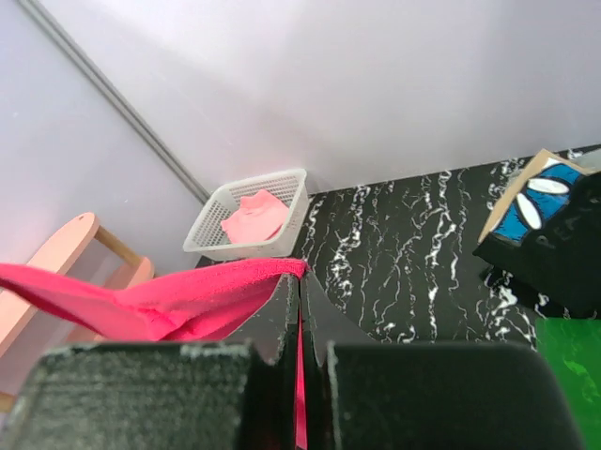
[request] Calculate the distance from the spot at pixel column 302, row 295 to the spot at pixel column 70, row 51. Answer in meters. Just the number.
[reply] 1.059
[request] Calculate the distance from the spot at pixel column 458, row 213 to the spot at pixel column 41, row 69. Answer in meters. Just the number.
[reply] 1.004
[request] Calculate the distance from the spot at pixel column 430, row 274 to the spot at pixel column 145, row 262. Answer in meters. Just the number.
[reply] 0.658
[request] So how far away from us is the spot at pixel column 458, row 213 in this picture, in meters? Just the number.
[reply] 0.786
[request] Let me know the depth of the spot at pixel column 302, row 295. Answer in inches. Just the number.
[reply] 4.5
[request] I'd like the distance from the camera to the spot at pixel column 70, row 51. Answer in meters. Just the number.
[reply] 0.885
